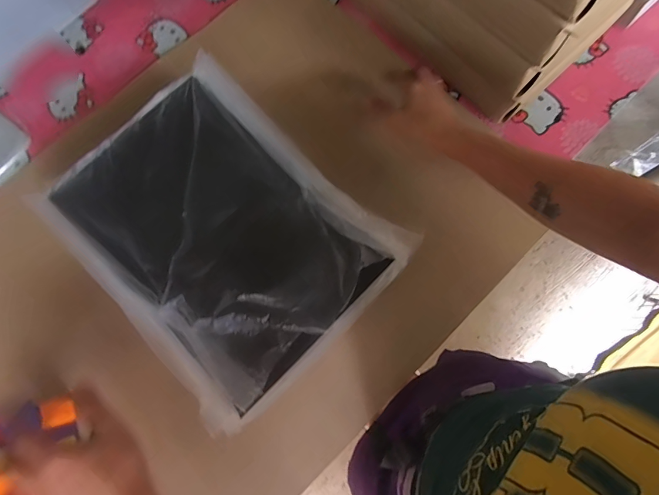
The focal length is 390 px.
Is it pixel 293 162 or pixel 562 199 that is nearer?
pixel 562 199

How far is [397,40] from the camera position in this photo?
626 millimetres

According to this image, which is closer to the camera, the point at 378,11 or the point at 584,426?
the point at 584,426

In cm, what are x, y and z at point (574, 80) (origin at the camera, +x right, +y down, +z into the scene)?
(38.4, -26.2, 61.0)

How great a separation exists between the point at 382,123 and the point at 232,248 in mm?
244

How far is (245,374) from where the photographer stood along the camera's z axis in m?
0.429

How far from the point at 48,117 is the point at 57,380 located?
42.2cm

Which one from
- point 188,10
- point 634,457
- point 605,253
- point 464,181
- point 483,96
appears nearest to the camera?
point 634,457

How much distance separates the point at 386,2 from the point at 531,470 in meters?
0.612

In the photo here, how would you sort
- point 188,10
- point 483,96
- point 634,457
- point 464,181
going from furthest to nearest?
1. point 188,10
2. point 483,96
3. point 464,181
4. point 634,457

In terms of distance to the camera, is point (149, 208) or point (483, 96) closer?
point (149, 208)

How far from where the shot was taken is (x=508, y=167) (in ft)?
1.443

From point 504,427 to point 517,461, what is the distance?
69mm

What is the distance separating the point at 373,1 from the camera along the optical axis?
0.603 meters

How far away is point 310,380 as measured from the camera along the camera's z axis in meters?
0.489

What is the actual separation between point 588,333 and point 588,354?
7.1cm

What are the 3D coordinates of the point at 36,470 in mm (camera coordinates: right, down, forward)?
(-268, 203, 355)

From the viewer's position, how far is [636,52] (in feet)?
2.012

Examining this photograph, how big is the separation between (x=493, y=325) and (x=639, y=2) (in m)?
1.046

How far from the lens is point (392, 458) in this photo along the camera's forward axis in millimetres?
469

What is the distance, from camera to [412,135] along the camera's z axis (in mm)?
476

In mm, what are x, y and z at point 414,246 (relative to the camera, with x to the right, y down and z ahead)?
(102, -1, 469)

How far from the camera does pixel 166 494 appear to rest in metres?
0.486
